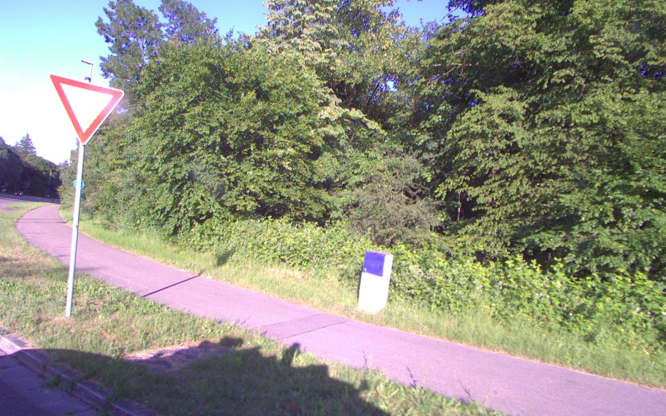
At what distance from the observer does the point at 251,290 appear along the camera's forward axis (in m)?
8.97

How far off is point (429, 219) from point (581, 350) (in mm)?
7752

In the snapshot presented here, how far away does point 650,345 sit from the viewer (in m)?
6.93

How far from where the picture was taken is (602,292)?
768cm

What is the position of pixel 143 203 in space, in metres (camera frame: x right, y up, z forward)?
(-6.53, 0.15, 14.53)

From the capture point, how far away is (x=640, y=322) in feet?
23.8

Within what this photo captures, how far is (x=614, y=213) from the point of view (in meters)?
10.4

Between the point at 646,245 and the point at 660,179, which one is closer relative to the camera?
the point at 646,245

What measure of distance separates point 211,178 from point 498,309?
370 inches

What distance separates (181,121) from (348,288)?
31.9 feet

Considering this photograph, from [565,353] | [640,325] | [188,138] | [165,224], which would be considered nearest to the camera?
[565,353]

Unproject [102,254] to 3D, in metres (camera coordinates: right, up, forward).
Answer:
(-6.59, -1.28, 11.88)

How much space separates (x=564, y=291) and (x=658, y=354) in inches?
64.8

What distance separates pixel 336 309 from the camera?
7846 millimetres

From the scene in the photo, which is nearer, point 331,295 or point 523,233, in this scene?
point 331,295

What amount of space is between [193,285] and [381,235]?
6618 millimetres

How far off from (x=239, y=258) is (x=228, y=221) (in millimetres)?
2441

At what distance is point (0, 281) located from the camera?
640 centimetres

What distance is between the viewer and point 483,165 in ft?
46.2

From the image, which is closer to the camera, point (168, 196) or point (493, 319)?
point (493, 319)

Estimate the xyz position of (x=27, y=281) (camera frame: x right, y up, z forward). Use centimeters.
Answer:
(-521, -120, 696)

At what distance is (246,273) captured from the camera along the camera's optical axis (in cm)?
1034

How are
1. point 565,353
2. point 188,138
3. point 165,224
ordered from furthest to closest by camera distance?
point 165,224
point 188,138
point 565,353
